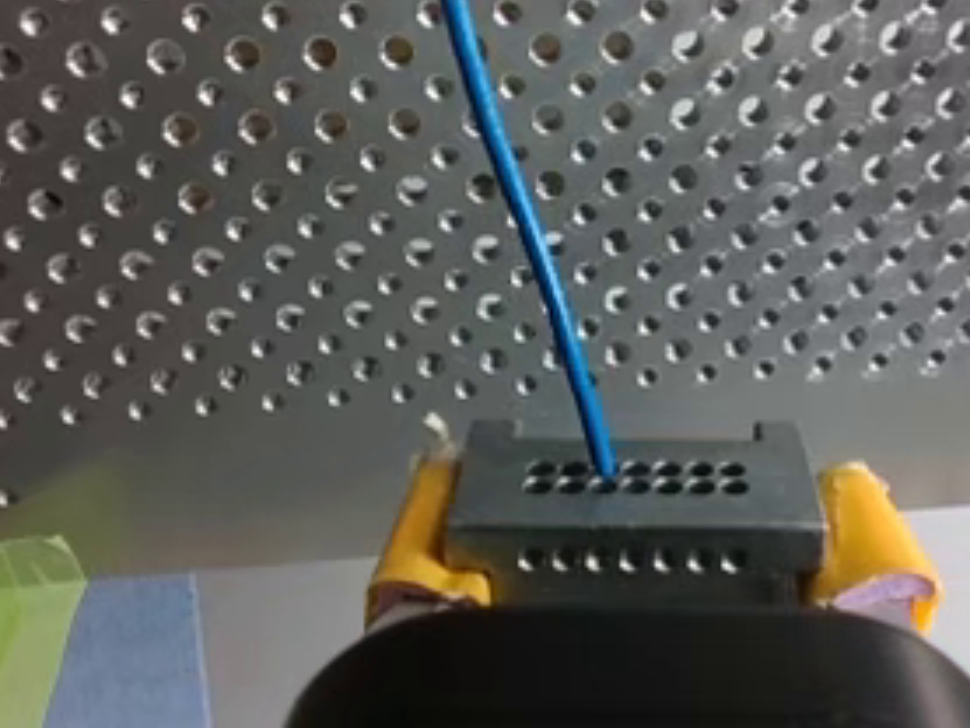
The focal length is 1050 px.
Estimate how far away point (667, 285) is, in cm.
33.5
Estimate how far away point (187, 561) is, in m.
0.364
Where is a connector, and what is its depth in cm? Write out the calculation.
Pixel: (625, 495)
Edge pixels: (450, 512), (817, 516)
Apparent size = √((817 − 450)² + (516 − 512)²) = 367 px
Physical size ≈ 4.1 cm
Depth = focal length × physical size / apparent size = 1050 × 4.1 / 367 = 11.7 cm
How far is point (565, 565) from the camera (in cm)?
11.9
